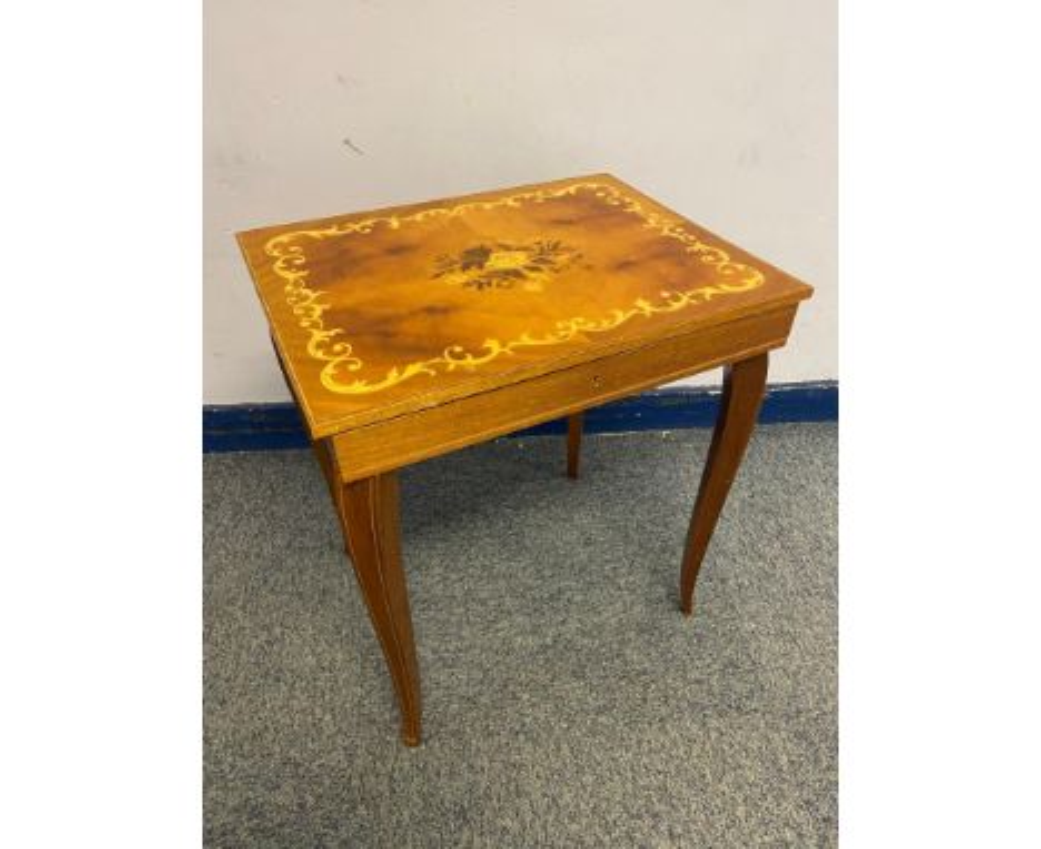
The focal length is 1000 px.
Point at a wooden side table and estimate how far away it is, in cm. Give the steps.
Pixel: (501, 347)
Opposite edges: (292, 392), (804, 285)
Apparent size = sqrt((804 - 292)^2 + (392 - 285)^2) = 523 px
Actual size: about 44.2 cm
Distance from the camera = focal length * actual size / apparent size = 1000 * 44.2 / 523 = 84.5 cm
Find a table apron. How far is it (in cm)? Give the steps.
Pixel: (552, 394)
Opposite edges: (339, 461), (792, 318)
Apparent size = sqrt((792 - 339)^2 + (461 - 318)^2) = 475 px
Actual size: about 37.9 cm
Distance from the camera = focal length * actual size / apparent size = 1000 * 37.9 / 475 = 79.8 cm
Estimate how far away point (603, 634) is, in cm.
110.0
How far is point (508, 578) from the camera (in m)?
1.175
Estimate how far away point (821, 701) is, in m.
1.027
